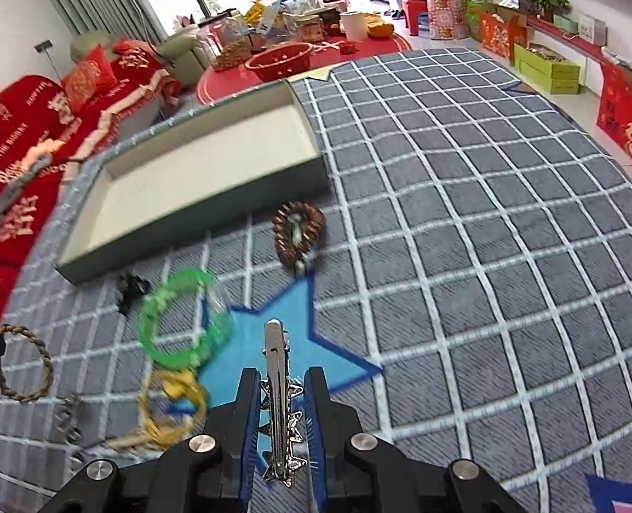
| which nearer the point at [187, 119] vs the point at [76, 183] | the point at [187, 119] |
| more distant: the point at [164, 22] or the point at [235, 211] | the point at [164, 22] |
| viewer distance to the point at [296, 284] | 22.9 centimetres |
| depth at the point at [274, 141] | 35.7 centimetres |
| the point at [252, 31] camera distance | 111.6 centimetres |
